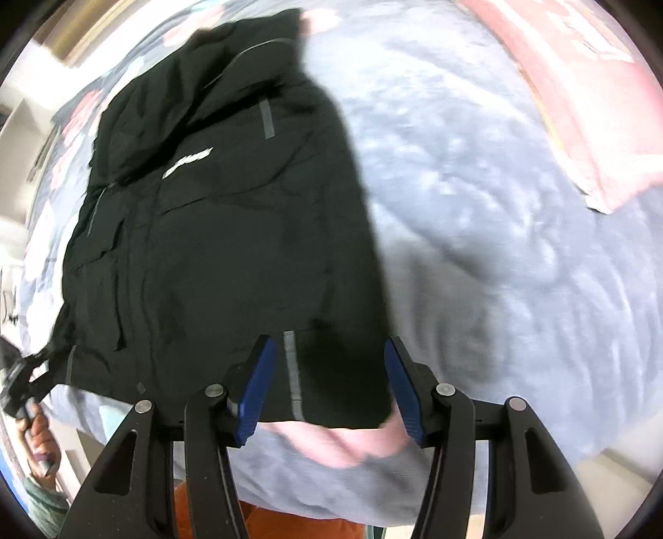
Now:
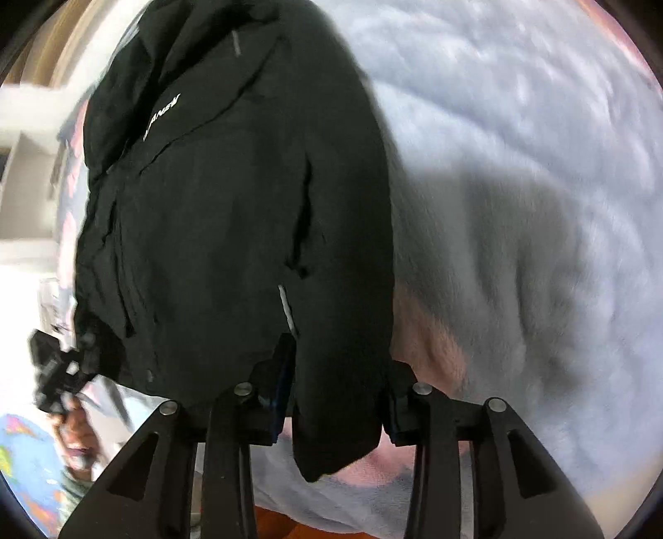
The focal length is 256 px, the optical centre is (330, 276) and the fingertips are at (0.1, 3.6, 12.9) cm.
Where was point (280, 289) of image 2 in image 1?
[291, 332]
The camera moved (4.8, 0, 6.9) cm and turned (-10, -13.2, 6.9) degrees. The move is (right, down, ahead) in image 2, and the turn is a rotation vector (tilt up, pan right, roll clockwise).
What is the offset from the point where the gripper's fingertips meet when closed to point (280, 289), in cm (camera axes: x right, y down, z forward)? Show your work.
Match in image 1: (291, 332)
Lens distortion: small
With the camera's turn undone = (291, 332) rotated by (10, 13.2, -6.9) degrees = (355, 287)
Parallax in x = 355 - 280 = 75 px
Pixels from centre = 355 - 330 = 25 px
Depth = (focal length * move right - pixels from centre * move ahead) / parallax = (256 * 4.8 - 25 * 6.9) / 75 = (1228.8 - 172.5) / 75 = 1056.3 / 75 = 14.1 cm
Right of the camera = (x - centre x) * depth / focal length = (280 - 330) * 14.1 / 256 = -2.8 cm
Down from the camera = (y - centre y) * depth / focal length = (289 - 276) * 14.1 / 256 = 0.7 cm
From the fingertips = (right, down, depth) - fingertips = (-2.8, 0.7, 14.1) - (0.1, 3.6, 12.9) = (-2.9, -2.9, 1.2) cm
Is that point where the fingertips would close? no
